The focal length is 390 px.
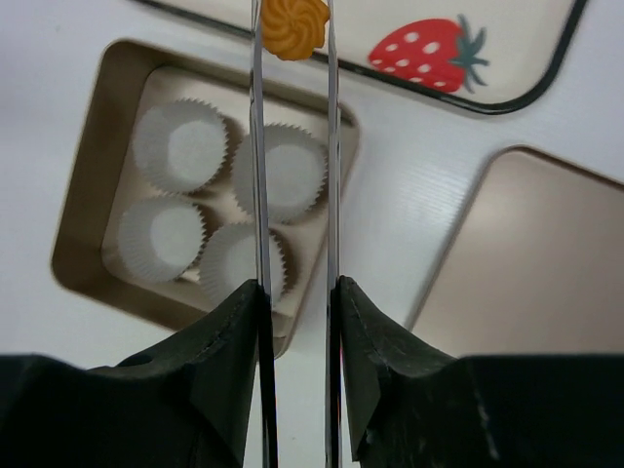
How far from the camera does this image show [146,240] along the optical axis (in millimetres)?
317

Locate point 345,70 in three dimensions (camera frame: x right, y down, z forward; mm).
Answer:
(23, -121, 280)

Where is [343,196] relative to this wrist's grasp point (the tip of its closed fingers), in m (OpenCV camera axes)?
(0.028, -0.050, 0.150)

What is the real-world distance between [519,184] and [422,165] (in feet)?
0.232

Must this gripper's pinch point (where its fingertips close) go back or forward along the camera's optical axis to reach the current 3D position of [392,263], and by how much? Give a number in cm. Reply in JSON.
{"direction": "forward", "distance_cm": 15.1}

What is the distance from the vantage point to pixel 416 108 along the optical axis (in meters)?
0.286

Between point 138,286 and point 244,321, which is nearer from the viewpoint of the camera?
point 244,321

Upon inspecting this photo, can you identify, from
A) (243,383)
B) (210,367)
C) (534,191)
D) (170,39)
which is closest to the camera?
(210,367)

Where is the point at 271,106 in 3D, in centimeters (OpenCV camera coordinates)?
(-3.3, -10.1, 29.9)

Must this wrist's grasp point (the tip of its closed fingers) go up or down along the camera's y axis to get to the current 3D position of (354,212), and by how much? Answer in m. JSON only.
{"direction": "up", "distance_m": 0.038}

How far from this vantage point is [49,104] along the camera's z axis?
0.325 m

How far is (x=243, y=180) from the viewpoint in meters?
0.290

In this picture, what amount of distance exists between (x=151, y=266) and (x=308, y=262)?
0.127 meters

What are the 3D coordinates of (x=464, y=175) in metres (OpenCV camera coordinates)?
(0.112, -0.045, 0.286)

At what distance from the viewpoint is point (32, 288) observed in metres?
0.345

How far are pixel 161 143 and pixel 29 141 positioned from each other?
12.8 cm

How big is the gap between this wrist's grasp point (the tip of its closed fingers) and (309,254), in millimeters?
158

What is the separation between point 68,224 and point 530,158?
0.340 meters

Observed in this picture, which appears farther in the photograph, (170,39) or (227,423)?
(170,39)

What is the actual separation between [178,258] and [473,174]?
24.1 centimetres

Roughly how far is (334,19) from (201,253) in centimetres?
20.2

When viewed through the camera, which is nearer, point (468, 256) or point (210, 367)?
point (210, 367)

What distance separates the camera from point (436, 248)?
294 mm

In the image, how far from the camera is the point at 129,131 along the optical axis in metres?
0.313

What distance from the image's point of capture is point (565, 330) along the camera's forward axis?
0.933 ft

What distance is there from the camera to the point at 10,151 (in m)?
0.334

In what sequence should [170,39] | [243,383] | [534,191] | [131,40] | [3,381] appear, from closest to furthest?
[3,381] < [243,383] < [131,40] < [534,191] < [170,39]
